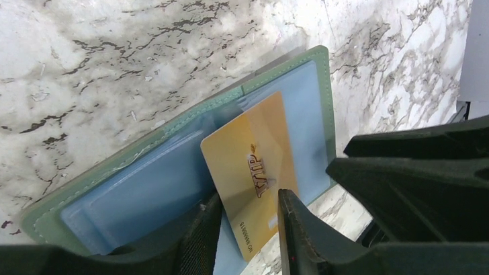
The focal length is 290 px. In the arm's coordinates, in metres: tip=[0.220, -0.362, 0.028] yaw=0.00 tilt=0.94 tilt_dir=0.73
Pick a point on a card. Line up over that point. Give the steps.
Card: pixel (247, 151)
Spot straight below the gripper: (247, 194)
Offset right in the image ≈ -0.001 m
Offset up in the image ≈ 0.023 m
Image right, in the arm's axes = (cos(yaw), sin(yaw)) = (cos(0.00), sin(0.00)) = (1.000, 0.000)
Image up, in the arm's axes = (-sin(yaw), cos(yaw)) = (0.000, 1.000)
Move = offset right × image right + offset up × image up = -0.001 × (1.000, 0.000) + 0.023 × (0.000, 1.000) = (-0.001, 0.023) m
Goal = tip + move = (0.220, -0.362) + (-0.001, 0.023) = (0.219, -0.339) m
Length of the move = √((-0.001)² + 0.023²) = 0.023 m
Already lined up (within 0.02 m)? 0.023 ≥ 0.02, so no
